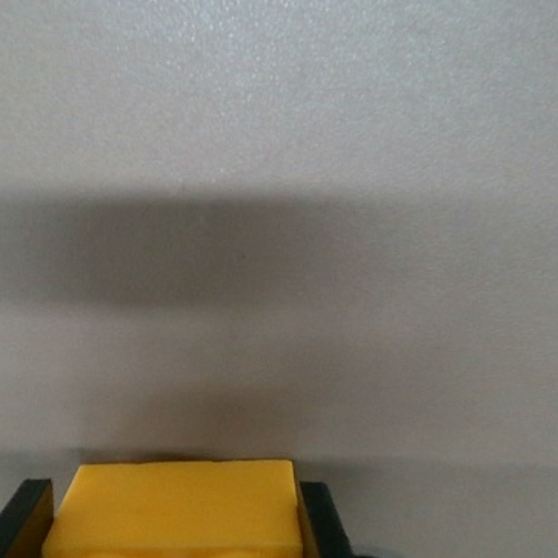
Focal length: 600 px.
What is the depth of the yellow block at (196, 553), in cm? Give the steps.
Actual span ≈ 5.9 cm
Edges: (43, 553), (300, 553)
Span in the image = 300 − 43 = 257 px
Depth = focal length × actual span ÷ span in the image = 600 × 5.9 ÷ 257 = 13.8 cm
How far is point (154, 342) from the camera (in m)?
0.16
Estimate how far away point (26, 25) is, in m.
0.14
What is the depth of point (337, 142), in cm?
14.8
